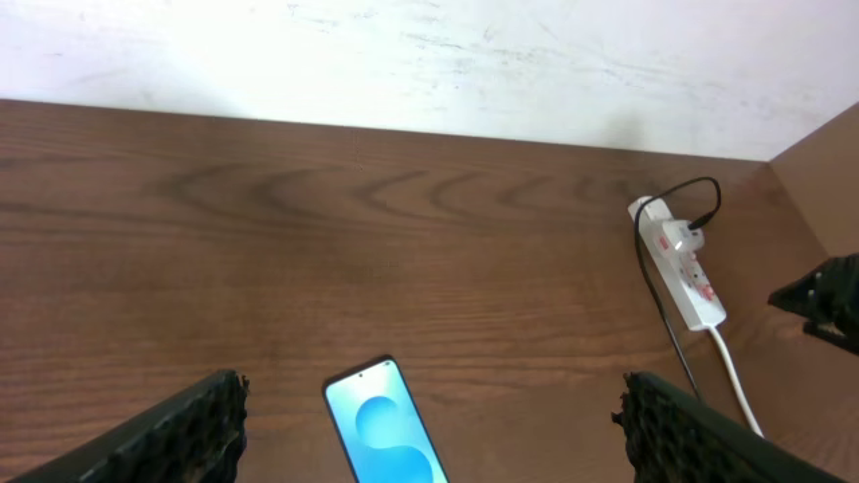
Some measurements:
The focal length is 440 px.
[INFO] the phone at (x=385, y=442) forward offset from the gripper tips along the gripper's pointing direction: 20.1 cm
[INFO] the phone at (x=385, y=442) offset left or right of the gripper: left: 4.3 cm
[INFO] wrist frame vert delta from the tool axis to the phone at (x=385, y=442): down: 26.2 cm
